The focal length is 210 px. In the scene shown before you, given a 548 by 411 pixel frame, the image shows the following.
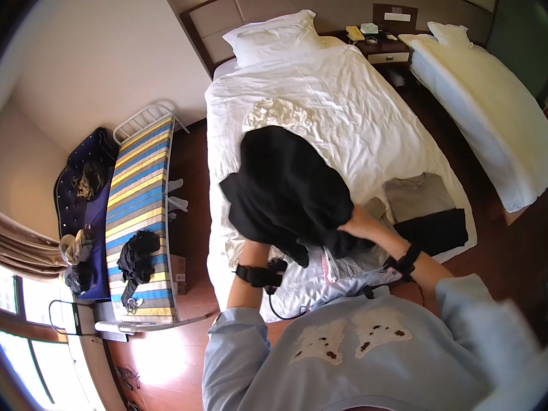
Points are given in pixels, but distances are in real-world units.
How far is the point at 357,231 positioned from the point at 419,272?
147 mm

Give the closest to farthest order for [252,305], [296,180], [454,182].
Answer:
[296,180]
[252,305]
[454,182]

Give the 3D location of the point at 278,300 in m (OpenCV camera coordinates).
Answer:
(0.015, 0.364, 0.747)

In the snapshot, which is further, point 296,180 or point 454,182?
point 454,182

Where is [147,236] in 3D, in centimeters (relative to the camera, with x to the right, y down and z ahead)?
(-86.3, 21.2, 123.9)

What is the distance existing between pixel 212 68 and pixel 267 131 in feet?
5.833

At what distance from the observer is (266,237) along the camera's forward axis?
0.346m

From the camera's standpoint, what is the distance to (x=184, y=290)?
1.428 m

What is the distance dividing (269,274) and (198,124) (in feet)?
6.721

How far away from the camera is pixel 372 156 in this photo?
888 mm

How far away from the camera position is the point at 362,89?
41.47 inches

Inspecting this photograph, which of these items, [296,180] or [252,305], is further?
[252,305]

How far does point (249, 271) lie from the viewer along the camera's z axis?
1.107 feet

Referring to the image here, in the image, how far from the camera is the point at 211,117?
127.0cm

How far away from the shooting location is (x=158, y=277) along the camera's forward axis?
1.125 metres

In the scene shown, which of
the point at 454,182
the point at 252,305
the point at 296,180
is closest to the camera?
the point at 296,180

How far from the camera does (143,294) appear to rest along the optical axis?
1127 mm

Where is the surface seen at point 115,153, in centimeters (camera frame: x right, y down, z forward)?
(-177.5, -55.7, 180.0)

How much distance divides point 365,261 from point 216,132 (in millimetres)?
1071

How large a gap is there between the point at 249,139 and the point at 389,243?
1.011 feet

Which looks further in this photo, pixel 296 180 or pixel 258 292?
pixel 258 292

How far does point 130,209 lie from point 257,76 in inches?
54.35

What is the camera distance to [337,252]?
0.538 metres
